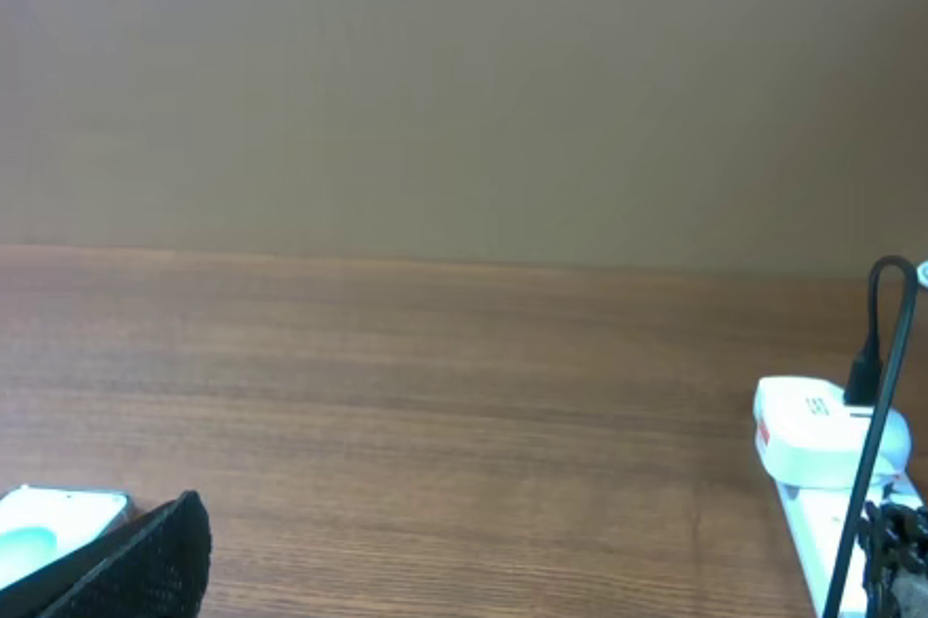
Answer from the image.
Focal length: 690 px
Prompt: In the photo, does the phone appear to the left of the hand? (yes/no)
Response: yes

Prompt: how far forward must the claw go to be level with the phone
(in m)
Response: 0.180 m

